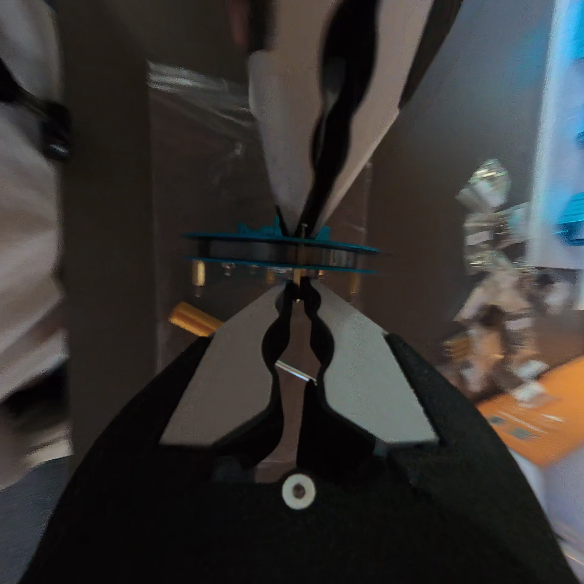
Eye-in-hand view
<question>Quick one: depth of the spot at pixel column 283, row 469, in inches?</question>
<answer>10.2</answer>
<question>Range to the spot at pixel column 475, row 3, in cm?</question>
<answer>28.0</answer>
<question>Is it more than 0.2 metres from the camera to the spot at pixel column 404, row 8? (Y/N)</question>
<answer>N.</answer>
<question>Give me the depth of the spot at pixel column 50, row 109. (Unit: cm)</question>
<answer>18.6</answer>
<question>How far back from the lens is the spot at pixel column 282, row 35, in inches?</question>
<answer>3.7</answer>
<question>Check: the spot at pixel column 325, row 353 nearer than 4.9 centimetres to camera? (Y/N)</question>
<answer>N.</answer>
